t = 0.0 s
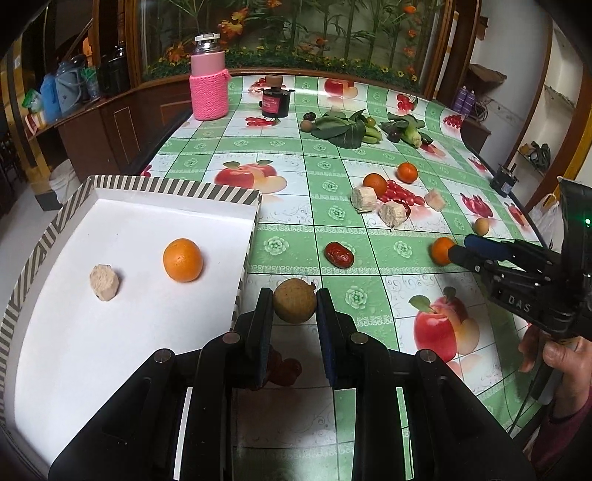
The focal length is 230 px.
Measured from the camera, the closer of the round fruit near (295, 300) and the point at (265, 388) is the round fruit near (295, 300).
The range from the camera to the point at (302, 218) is 24.0 cm.
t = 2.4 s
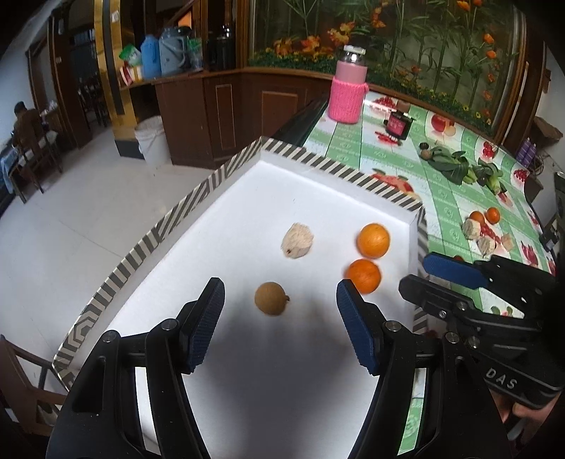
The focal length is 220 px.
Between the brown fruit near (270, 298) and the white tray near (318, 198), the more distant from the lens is the white tray.
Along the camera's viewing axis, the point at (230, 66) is 103.4 cm out.
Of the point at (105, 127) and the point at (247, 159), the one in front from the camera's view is the point at (247, 159).
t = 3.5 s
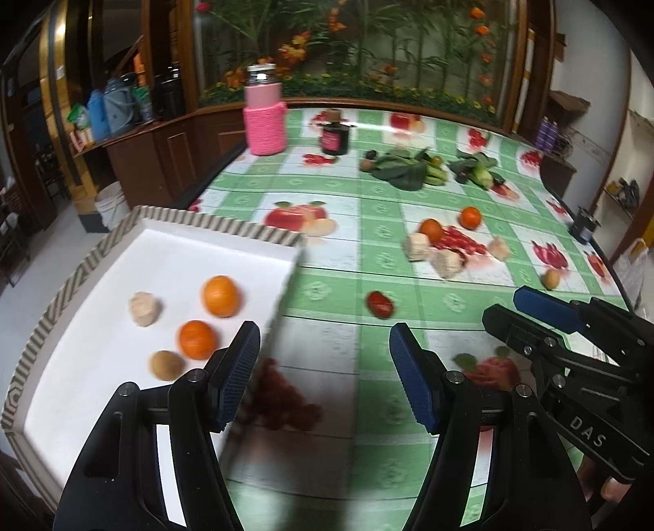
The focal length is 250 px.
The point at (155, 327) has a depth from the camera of 18.1 cm.
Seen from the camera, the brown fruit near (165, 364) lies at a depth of 14.5 cm.
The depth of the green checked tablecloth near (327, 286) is 23.6 cm.
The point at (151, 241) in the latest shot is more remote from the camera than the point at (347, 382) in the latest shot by 8.4 cm.
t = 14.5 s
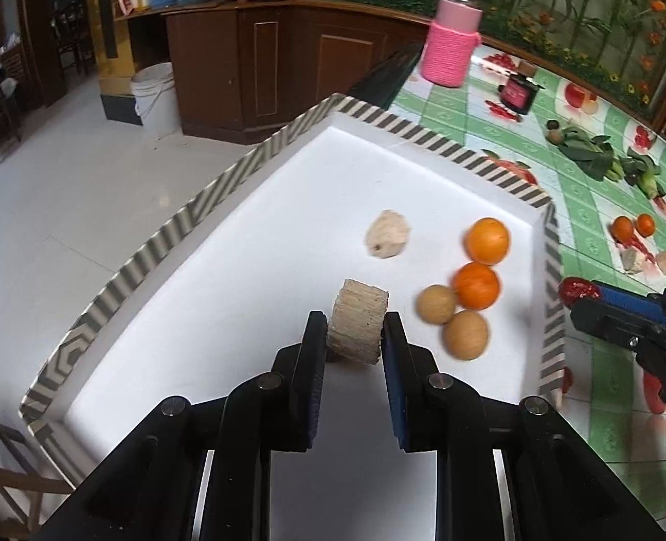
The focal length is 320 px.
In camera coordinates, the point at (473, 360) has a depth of 17.0 cm.
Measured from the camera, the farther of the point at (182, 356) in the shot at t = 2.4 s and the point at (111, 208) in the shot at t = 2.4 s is the point at (111, 208) in the shot at t = 2.4 s.
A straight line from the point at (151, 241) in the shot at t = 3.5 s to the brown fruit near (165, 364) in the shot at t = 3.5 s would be 17.7 cm long.
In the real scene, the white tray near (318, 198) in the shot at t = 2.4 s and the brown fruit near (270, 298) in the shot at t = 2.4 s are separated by 14.0 cm, point to point.
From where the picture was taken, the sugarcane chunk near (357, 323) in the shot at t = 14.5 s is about 10.7 cm away.
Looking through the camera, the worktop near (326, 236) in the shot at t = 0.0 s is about 22.7 cm away.
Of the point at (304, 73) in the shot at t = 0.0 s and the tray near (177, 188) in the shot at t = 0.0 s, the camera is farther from the point at (304, 73) in the shot at t = 0.0 s.
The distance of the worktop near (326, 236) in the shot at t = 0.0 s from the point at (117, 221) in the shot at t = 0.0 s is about 22.9 cm.
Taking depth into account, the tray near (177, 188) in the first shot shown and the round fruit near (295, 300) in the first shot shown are 17.4 cm apart.
